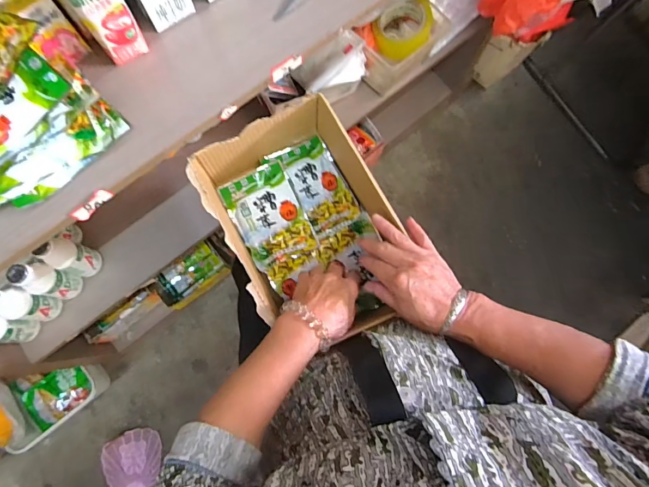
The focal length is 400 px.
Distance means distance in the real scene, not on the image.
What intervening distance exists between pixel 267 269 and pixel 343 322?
0.180 meters

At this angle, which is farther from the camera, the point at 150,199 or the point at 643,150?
the point at 643,150

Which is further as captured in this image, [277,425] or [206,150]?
[206,150]

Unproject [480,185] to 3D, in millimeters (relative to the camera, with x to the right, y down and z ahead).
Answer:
(469, -174, 1218)

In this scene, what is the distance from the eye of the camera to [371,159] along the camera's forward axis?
103.2 cm

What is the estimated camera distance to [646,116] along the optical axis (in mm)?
1184

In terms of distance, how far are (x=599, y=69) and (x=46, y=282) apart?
1.508 meters

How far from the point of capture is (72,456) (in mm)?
1044

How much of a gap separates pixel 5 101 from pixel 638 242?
149.0 centimetres

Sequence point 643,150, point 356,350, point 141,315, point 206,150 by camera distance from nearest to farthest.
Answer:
1. point 356,350
2. point 206,150
3. point 141,315
4. point 643,150

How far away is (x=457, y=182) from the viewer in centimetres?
122.3

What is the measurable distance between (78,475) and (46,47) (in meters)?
1.049

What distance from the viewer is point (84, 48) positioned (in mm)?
470

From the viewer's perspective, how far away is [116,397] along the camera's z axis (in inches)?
41.98

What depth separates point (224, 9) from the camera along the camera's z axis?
50.6 centimetres

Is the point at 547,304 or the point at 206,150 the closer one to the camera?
the point at 206,150

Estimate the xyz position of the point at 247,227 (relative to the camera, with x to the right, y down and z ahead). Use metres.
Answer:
(-0.118, -0.025, 0.613)

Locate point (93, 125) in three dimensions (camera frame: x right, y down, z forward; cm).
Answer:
(-25.2, -12.8, 43.3)

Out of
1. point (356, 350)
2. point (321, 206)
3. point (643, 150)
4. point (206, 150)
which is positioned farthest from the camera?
point (643, 150)

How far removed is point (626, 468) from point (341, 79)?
0.660m

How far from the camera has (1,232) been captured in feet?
1.416

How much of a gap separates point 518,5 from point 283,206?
555 mm

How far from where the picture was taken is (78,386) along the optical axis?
3.110 feet
